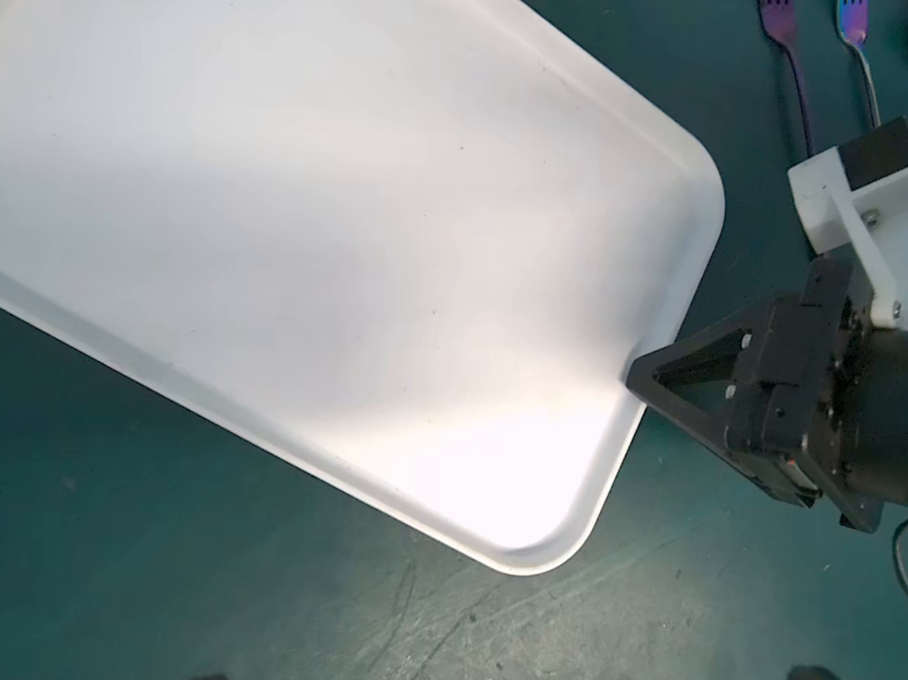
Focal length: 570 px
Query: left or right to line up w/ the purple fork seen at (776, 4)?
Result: right
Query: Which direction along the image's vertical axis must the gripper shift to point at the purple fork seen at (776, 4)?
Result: up
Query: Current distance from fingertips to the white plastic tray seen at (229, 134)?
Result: 23 centimeters
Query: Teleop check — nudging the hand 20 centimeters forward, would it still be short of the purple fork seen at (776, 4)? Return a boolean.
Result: true
